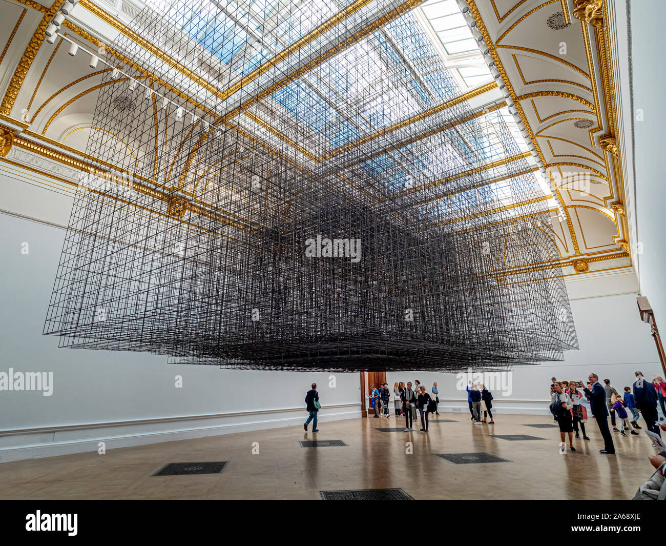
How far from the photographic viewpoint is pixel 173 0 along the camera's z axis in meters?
6.66

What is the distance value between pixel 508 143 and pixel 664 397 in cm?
687

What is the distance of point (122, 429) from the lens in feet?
26.8

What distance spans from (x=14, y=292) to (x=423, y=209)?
8191 mm

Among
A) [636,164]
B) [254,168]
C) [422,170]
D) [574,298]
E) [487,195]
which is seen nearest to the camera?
[636,164]

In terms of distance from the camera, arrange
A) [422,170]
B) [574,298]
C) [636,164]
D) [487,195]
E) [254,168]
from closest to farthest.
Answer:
[636,164] < [254,168] < [422,170] < [487,195] < [574,298]

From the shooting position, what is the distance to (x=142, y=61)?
7.73 m

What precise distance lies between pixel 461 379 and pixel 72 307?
15.6m

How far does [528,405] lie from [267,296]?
44.7ft

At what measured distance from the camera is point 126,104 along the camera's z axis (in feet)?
28.3

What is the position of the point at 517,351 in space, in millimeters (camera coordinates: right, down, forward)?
(4298, 1836, 8594)

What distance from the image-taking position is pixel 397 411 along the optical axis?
14.4 m

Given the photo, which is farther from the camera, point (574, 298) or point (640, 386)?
point (574, 298)

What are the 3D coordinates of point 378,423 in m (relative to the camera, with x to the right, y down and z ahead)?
(1.54, 5.11, 12.52)

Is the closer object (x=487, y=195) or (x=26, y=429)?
(x=26, y=429)

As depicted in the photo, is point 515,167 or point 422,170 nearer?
point 422,170

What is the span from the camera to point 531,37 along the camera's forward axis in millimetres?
6895

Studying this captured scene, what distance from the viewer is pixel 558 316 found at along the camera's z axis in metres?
13.0

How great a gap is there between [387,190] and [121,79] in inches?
240

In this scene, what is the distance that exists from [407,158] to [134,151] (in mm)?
7241

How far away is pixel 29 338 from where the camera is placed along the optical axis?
7.25m

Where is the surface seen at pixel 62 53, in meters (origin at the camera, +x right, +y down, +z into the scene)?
(-5.40, -4.37, 7.36)

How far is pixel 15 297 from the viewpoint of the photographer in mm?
7191
